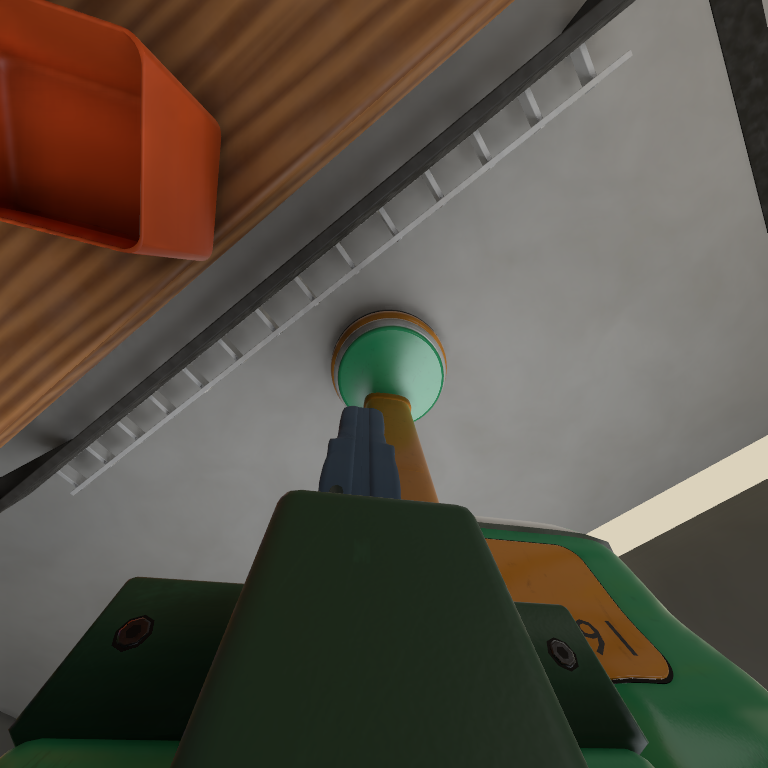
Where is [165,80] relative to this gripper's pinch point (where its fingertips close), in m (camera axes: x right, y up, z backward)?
(-0.137, 0.227, -0.042)

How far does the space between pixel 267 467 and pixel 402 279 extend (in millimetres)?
950

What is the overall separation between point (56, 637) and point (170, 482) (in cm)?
119.6

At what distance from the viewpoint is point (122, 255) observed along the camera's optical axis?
32.2 centimetres

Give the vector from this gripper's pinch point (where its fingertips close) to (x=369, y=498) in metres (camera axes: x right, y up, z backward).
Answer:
(0.010, 0.002, 0.119)

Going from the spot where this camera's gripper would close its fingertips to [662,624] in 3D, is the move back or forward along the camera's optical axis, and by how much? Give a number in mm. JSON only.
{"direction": "forward", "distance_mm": 22}

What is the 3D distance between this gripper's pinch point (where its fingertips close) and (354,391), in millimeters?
847

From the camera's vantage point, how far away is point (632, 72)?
93.4 cm

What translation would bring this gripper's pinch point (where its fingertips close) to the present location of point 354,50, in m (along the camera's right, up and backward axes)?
(-0.014, 0.323, -0.111)

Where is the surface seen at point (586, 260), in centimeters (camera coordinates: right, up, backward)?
(73.0, 44.5, -110.4)

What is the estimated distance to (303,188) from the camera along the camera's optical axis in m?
0.989

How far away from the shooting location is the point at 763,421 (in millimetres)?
1363

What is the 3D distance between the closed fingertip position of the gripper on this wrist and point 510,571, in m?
0.149

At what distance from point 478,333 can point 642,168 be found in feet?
2.422

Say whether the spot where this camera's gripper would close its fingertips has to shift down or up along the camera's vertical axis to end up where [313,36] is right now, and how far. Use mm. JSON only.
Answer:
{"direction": "up", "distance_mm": 330}

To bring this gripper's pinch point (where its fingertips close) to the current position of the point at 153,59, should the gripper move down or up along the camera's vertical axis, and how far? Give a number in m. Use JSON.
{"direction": "up", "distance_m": 0.229}

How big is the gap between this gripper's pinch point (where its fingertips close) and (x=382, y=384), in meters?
0.840

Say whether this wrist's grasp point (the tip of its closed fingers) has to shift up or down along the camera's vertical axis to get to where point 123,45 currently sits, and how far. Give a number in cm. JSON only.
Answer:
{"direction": "up", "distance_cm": 24.1}

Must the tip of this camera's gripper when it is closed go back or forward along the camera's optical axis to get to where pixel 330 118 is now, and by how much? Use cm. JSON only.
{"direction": "forward", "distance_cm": 12.6}

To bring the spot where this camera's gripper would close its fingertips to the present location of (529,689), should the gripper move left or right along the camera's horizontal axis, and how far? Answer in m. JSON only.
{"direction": "right", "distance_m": 0.025}
